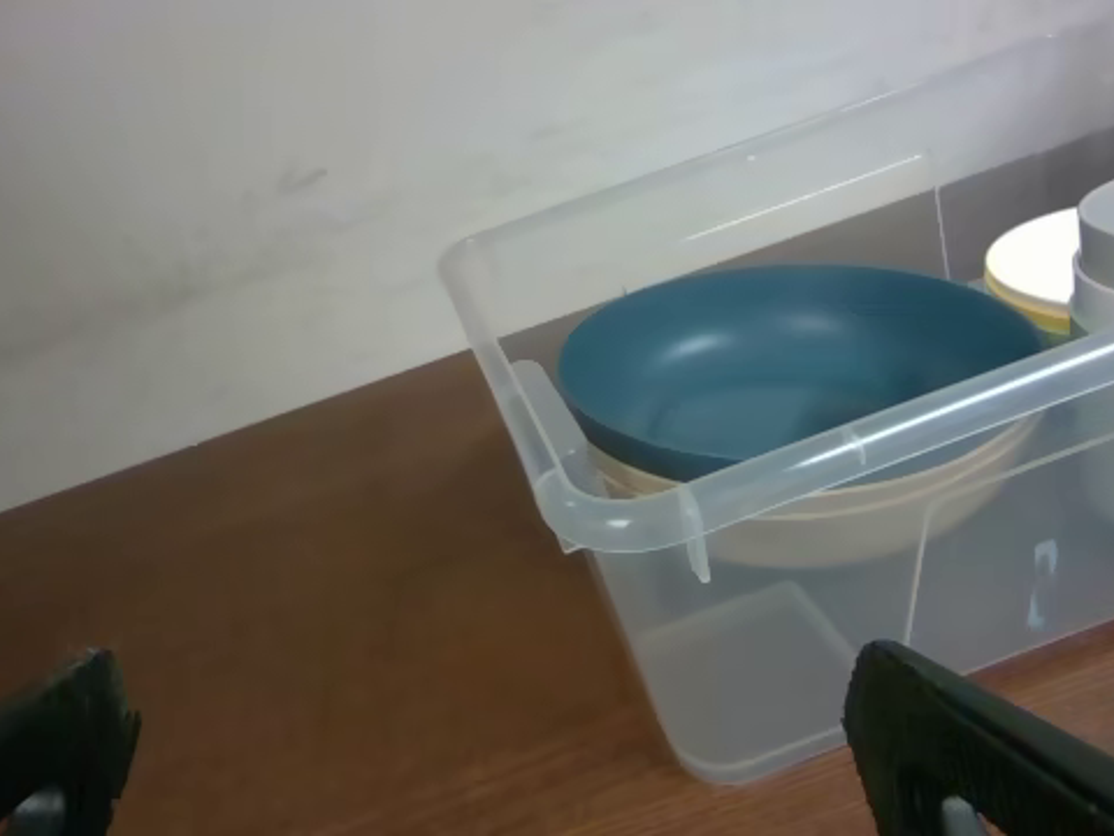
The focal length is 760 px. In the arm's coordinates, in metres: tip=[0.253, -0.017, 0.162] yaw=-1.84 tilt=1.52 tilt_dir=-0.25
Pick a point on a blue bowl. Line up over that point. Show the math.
Blue bowl: pixel (771, 361)
Spot straight below the gripper: below the image
Error right in the image ≈ 0.117 m
Error up in the image ≈ 0.310 m
Image right, in the arm's axes = (cos(yaw), sin(yaw)) = (cos(-1.84), sin(-1.84)) = (-0.266, -0.964)
Image up, in the arm's axes = (-sin(yaw), cos(yaw)) = (0.964, -0.266)
Move = error right × image right + error up × image up = 0.117 × (-0.266, -0.964) + 0.310 × (0.964, -0.266) = (0.268, -0.195) m
Goal = tip + move = (0.253, -0.017) + (0.268, -0.195) = (0.521, -0.212) m
Distance to move = √(0.268² + (-0.195)²) = 0.331 m
Lined up before moving (within 0.02 m)? 0.331 ≥ 0.02, so no
